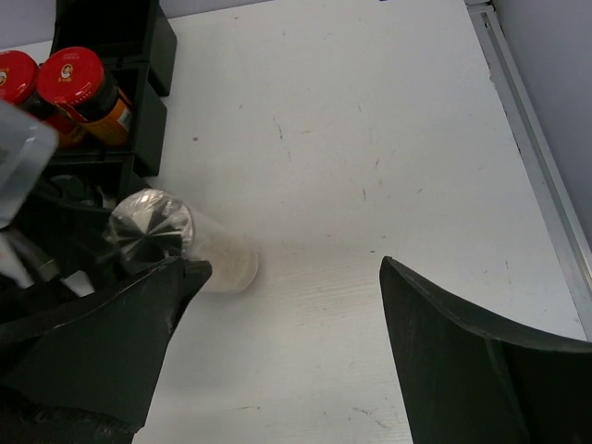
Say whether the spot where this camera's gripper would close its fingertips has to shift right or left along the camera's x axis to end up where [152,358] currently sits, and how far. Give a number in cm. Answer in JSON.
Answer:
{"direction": "left", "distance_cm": 4.2}

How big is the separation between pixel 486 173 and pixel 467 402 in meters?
0.400

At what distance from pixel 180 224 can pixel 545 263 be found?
370 mm

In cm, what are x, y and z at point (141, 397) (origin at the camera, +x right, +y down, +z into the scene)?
(-4.9, 5.3, 11.2)

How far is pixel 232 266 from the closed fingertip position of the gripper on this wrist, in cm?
18.9

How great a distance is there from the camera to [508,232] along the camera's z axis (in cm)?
39.4

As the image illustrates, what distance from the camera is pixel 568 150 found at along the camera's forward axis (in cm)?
42.8

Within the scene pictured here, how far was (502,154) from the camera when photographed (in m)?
0.423

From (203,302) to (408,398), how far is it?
32.3 centimetres

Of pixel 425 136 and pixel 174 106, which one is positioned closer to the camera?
pixel 425 136

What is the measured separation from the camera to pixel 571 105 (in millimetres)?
416

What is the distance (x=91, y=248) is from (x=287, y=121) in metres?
0.299

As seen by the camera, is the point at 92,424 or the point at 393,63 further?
the point at 393,63

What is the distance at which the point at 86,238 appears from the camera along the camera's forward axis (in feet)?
0.799

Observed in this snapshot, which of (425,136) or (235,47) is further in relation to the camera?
(235,47)

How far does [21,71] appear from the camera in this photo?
354 millimetres

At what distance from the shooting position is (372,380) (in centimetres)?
36.2

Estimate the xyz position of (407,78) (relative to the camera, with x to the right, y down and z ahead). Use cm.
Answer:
(14.5, -19.5, 46.9)

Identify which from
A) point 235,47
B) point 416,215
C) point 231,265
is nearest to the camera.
point 231,265

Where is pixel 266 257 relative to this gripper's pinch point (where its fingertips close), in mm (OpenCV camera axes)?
(-27, 18, 264)

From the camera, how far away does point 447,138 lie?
43.7 centimetres

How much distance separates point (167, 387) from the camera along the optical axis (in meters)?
0.381

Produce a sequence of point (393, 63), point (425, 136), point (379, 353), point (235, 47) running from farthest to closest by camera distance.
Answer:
point (235, 47) → point (393, 63) → point (425, 136) → point (379, 353)

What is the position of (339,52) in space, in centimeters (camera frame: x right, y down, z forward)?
(6.0, -24.0, 49.3)

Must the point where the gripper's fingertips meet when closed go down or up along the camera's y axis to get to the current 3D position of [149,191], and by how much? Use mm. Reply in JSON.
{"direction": "up", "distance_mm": 42}

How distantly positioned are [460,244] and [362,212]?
0.112 meters

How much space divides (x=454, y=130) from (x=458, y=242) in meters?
0.142
